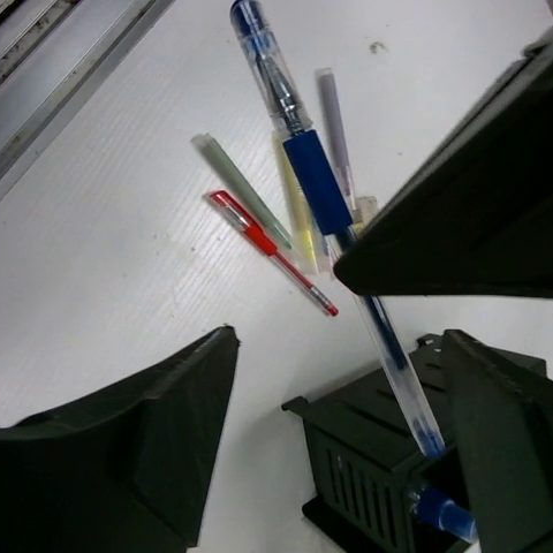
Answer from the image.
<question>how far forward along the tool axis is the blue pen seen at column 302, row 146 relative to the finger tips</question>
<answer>About 2.4 cm.</answer>
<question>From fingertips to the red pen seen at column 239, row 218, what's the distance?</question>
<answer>About 20.9 cm.</answer>
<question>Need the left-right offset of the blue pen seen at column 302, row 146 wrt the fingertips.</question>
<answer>0.9 cm to the left.</answer>
